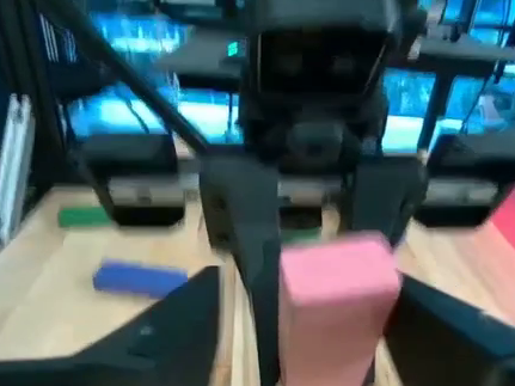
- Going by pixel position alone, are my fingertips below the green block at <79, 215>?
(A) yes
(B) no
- A
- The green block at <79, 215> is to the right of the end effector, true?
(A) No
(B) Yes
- A
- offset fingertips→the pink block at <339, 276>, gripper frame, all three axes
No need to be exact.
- Right 0 cm, up 1 cm, back 2 cm
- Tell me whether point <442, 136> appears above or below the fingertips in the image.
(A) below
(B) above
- B
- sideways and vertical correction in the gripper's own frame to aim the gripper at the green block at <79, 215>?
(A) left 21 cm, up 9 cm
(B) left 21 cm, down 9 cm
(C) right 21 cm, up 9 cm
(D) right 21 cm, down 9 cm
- B
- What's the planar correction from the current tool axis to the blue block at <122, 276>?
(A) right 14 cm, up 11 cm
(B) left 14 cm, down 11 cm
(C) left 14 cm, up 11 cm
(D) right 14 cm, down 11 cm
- B
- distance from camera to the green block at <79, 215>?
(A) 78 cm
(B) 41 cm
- B
